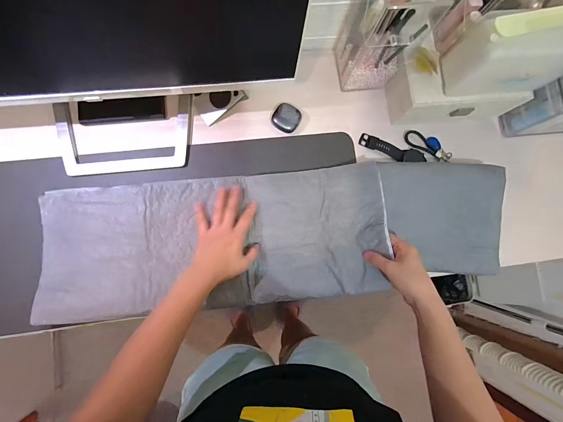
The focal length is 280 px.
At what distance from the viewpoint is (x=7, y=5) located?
489 millimetres

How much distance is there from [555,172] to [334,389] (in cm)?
76.6

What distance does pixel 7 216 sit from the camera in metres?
0.597

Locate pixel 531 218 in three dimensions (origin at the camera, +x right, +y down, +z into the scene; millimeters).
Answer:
(681, 20, 757)

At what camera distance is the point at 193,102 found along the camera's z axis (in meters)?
0.533

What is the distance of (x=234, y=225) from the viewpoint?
0.479m

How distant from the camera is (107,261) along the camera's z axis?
47.2cm

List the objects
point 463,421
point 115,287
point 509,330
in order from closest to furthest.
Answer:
point 463,421, point 115,287, point 509,330

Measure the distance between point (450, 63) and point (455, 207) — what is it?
0.791ft

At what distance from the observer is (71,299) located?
0.449 meters

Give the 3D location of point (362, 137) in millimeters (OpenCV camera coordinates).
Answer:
(160, -145, 552)

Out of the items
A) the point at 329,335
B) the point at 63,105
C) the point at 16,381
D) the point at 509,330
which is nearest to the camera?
the point at 63,105

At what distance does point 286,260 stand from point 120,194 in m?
0.319

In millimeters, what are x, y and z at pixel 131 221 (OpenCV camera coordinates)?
(-264, 19, 490)

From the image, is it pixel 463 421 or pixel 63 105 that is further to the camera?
pixel 63 105

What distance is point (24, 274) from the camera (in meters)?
0.654

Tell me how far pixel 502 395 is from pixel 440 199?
3.431 feet

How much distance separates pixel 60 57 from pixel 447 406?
0.886 m

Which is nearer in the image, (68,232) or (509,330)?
(68,232)

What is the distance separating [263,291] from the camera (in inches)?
19.30

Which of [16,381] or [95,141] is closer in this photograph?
[95,141]

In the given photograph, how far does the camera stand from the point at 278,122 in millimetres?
531

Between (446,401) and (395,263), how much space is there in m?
0.178
